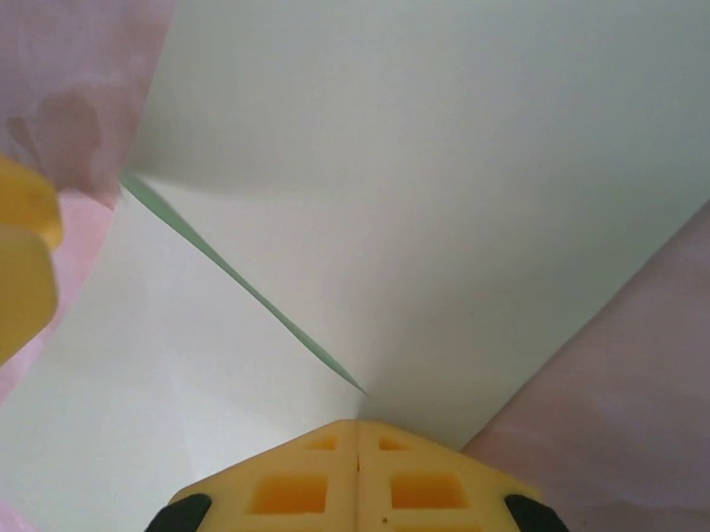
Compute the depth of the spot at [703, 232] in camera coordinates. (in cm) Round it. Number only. 6
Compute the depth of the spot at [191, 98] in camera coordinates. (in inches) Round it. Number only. 4
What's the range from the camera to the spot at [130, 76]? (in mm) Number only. 102
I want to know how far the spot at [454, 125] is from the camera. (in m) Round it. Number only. 0.07
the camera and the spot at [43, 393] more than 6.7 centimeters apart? Yes
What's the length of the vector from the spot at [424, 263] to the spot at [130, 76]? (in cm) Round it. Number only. 8
